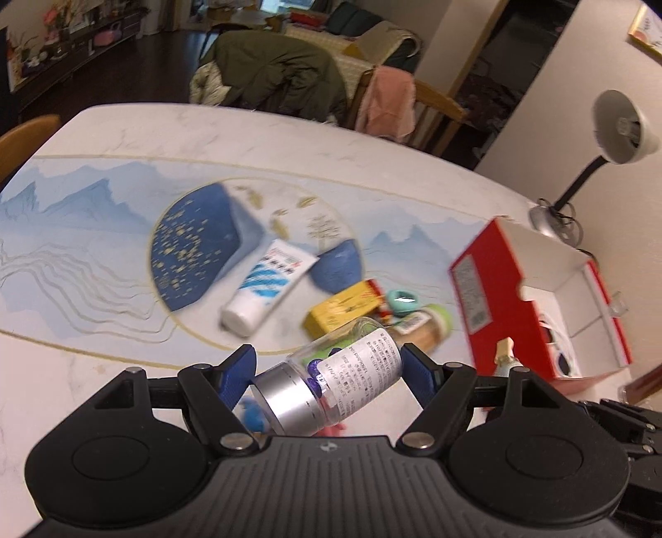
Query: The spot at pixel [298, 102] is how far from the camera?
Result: It's 107.4 centimeters away.
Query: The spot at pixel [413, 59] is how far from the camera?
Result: It's 164.5 centimeters away.
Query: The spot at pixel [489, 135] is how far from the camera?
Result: It's 299.1 centimeters away.
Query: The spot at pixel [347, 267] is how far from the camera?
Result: It's 36.9 centimeters away.
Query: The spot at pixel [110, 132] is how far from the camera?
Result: It's 38.8 centimeters away.
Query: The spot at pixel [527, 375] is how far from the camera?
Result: It's 8.3 centimeters away.
